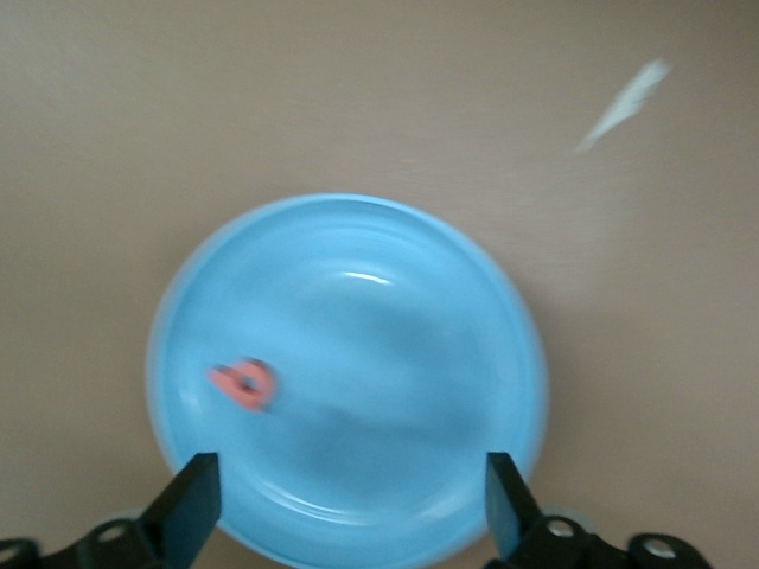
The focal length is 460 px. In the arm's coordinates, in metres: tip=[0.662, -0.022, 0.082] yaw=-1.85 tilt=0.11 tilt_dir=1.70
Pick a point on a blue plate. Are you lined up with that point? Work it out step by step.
Blue plate: at (393, 333)
Going straight down, the gripper lands at: (380, 383)
Gap right in the picture ≈ 0.007 m
Gap up in the picture ≈ 0.027 m
Picture right, in the arm's axes = (cos(yaw), sin(yaw)) = (cos(-1.85), sin(-1.85)) = (-0.276, -0.961)
Picture up, in the arm's axes = (-sin(yaw), cos(yaw)) = (0.961, -0.276)
Move = gap right × picture right + gap up × picture up = 0.007 × (-0.276, -0.961) + 0.027 × (0.961, -0.276) = (0.024, -0.014) m
Target = tip + move = (0.662, -0.022) + (0.024, -0.014) = (0.686, -0.036) m
Distance to move = √(0.024² + (-0.014)²) = 0.028 m
Lined up (within 0.02 m)? 0.028 ≥ 0.02, so no
